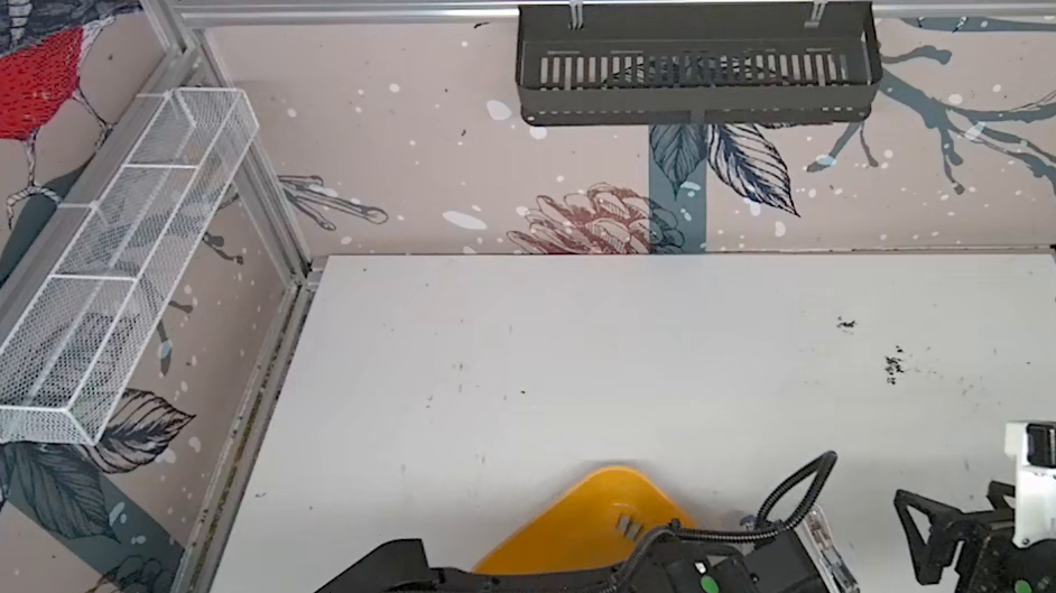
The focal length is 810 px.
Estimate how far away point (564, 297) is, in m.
1.239
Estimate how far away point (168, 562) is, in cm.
96.7
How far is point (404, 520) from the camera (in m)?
0.981
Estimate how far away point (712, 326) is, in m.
1.161
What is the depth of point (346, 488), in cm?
98.4
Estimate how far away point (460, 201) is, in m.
1.203
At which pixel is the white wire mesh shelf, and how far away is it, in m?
(61, 360), 0.722 m
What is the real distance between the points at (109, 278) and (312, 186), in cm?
42.4
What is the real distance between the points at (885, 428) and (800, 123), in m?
0.428
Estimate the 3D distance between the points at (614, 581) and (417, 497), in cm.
50.7
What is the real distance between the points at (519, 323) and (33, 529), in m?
0.592
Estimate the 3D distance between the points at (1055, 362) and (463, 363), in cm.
81.0
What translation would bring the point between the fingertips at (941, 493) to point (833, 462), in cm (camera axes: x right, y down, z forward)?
-9.5, -2.9, -1.0
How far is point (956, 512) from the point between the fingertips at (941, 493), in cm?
10.4
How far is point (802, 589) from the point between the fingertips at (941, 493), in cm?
15.8
